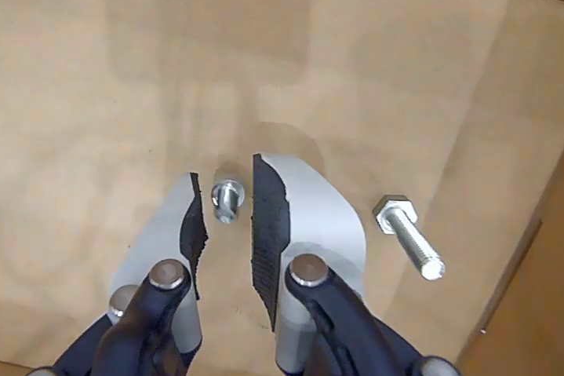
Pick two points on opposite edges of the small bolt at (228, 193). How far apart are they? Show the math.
Actual span ≈ 1.6 cm
Endpoints: (228, 177), (228, 223)
Span in pixels = 223 - 177 = 46 px
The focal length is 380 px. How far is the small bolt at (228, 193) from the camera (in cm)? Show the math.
Distance = focal length × actual span / span in pixels = 380 × 1.6 / 46 = 13.2 cm
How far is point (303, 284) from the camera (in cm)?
8.3
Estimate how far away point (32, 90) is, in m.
0.14
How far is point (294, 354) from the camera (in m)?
0.09
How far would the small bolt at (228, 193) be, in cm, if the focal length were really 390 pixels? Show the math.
Distance = focal length × actual span / span in pixels = 390 × 1.6 / 46 = 13.6 cm
